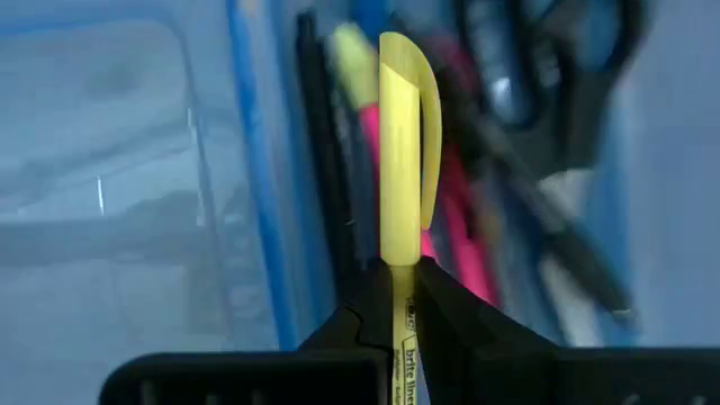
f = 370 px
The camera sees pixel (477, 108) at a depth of 5 inches.
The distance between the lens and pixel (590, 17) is 5 inches.
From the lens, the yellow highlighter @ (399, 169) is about 4 inches away.
